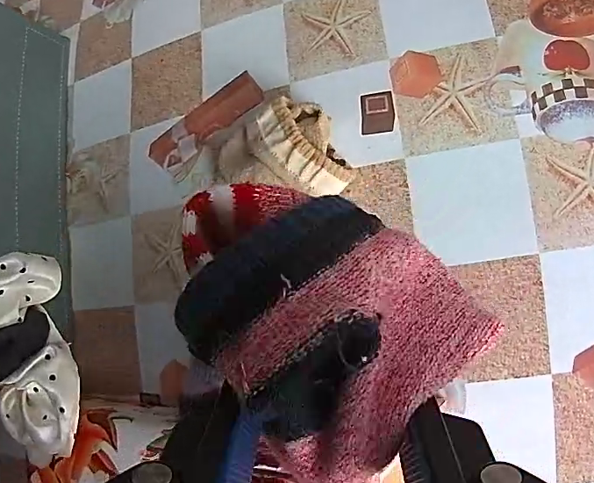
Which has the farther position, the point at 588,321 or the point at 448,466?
the point at 588,321

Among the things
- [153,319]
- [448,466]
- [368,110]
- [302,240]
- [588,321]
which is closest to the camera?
[448,466]

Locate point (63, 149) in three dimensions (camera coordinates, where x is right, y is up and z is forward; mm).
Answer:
(-190, 73, 407)

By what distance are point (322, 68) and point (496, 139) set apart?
11.5 centimetres

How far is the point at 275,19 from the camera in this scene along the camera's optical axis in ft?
1.11

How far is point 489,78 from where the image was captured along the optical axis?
27.8 centimetres

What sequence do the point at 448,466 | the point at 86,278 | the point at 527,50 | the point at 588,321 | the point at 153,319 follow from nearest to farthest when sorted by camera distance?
the point at 448,466 → the point at 588,321 → the point at 527,50 → the point at 153,319 → the point at 86,278

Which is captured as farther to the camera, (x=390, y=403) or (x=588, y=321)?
(x=588, y=321)

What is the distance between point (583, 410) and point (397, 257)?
204mm

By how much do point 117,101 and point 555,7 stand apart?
314 millimetres

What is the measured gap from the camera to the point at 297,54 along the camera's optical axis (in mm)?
330

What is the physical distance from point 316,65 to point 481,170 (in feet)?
0.40

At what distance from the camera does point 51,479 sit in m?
0.30

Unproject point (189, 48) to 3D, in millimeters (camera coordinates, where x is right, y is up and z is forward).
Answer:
(-79, 138, 367)

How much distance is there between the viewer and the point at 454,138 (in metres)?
0.28

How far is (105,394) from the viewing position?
366mm

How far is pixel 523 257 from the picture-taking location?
26.2 centimetres

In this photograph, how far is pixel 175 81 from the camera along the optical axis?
14.52 inches

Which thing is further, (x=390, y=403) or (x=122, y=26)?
(x=122, y=26)

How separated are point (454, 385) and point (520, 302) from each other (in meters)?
0.06

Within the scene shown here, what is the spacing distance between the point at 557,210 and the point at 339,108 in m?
0.14

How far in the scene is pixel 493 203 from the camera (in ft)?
0.89

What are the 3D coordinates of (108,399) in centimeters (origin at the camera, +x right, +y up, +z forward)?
(-13.3, -11.0, 35.2)
